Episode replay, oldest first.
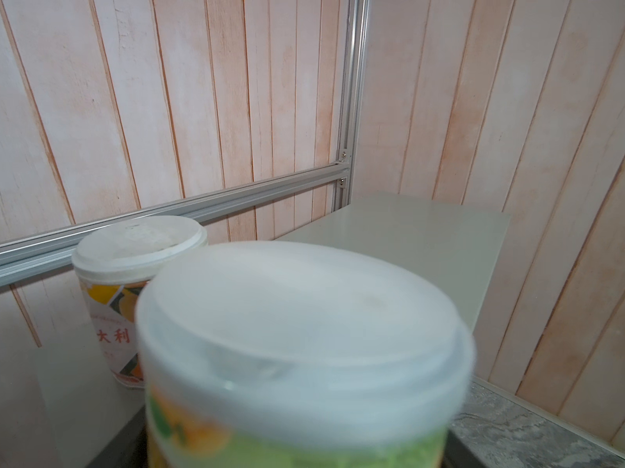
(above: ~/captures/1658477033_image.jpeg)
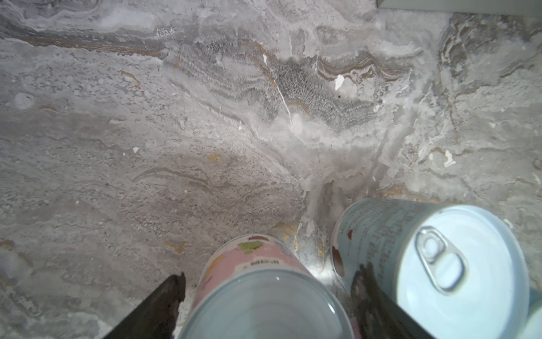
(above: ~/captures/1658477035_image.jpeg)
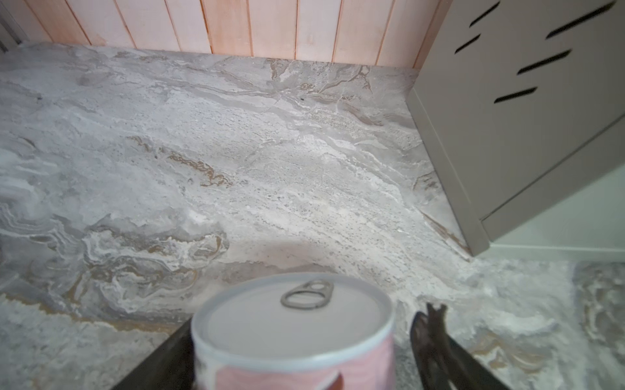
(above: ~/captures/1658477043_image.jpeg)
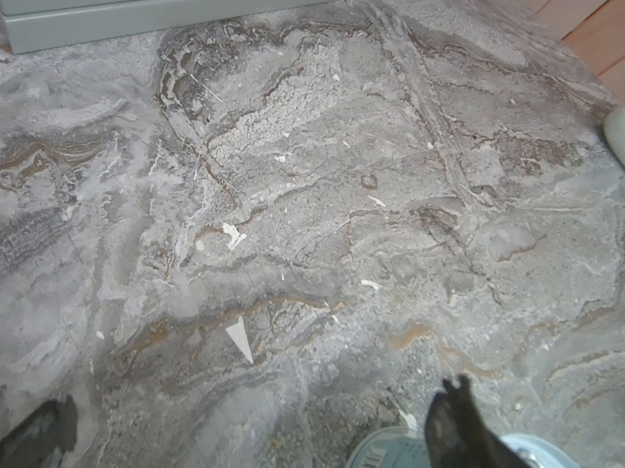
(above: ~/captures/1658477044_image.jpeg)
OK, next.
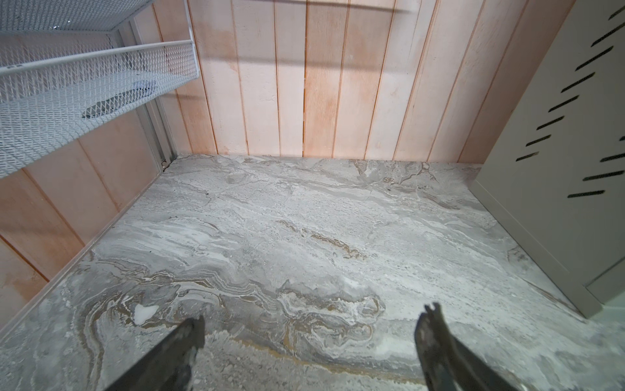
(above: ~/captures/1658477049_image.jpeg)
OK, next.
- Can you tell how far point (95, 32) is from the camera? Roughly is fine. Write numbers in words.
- two hundred eighty millimetres
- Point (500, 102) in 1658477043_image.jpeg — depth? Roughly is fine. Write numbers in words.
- one hundred fifty-nine millimetres
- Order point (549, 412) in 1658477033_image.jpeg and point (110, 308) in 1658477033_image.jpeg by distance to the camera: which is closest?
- point (110, 308) in 1658477033_image.jpeg
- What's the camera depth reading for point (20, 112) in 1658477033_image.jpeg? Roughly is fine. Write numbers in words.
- two hundred twenty-three millimetres
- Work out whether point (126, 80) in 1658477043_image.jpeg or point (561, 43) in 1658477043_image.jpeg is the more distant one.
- point (126, 80) in 1658477043_image.jpeg
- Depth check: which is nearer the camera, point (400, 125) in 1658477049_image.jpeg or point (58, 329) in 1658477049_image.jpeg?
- point (58, 329) in 1658477049_image.jpeg
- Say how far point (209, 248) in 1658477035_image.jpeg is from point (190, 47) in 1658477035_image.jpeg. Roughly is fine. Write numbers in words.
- one hundred thirty-four millimetres
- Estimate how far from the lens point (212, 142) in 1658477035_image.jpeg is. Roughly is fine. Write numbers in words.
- one hundred thirty-six millimetres
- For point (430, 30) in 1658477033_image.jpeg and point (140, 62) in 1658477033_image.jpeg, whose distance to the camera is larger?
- point (430, 30) in 1658477033_image.jpeg
